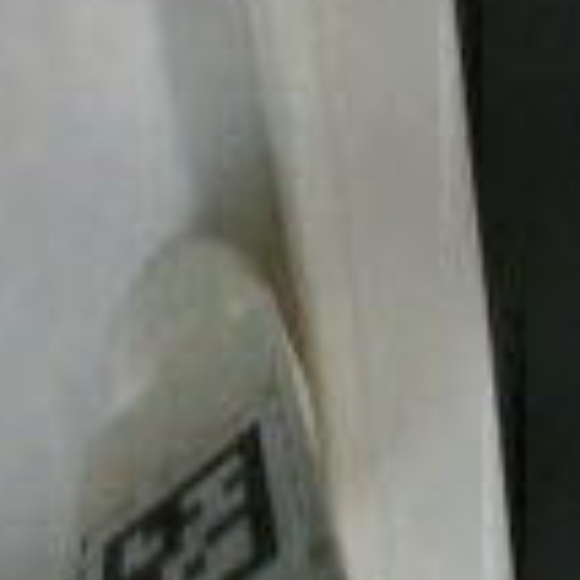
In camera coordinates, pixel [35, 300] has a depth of fifteen centimetres.
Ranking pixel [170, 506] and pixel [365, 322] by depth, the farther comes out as pixel [365, 322].
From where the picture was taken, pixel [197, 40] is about fifteen centimetres away.
